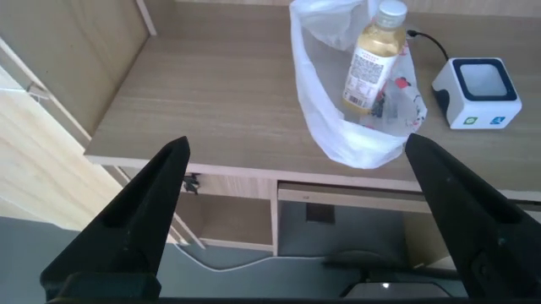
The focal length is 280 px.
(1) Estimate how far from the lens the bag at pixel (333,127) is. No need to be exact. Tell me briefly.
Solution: About 38 cm from the camera.
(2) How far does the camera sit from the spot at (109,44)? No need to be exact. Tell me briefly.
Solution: It's 51 cm away.
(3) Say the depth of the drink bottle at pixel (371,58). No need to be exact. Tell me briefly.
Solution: Approximately 41 cm.
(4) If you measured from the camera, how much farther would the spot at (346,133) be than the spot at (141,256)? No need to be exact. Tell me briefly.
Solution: 29 cm.
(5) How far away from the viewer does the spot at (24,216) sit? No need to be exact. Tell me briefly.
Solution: 107 cm or so.
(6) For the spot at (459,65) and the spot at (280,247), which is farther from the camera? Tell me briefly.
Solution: Probably the spot at (280,247).
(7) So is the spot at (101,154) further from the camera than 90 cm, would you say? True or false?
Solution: False
